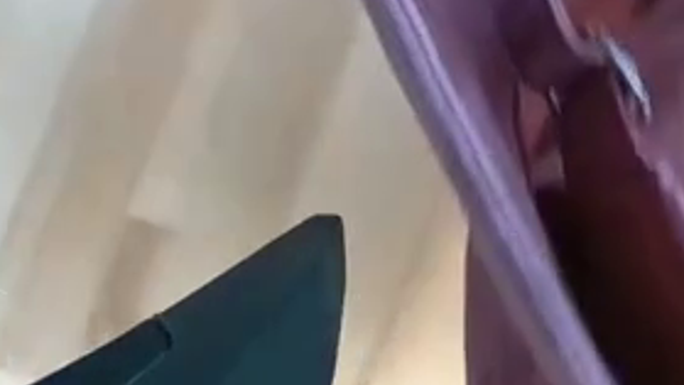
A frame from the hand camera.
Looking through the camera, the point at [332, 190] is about 25.0 cm away.
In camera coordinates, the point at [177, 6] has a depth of 22.9 cm.
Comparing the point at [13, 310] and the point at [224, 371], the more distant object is the point at [13, 310].
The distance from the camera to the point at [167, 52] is 23.0 cm.
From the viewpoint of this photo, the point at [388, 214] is 25.6 cm away.
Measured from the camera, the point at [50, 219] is 22.7 cm away.
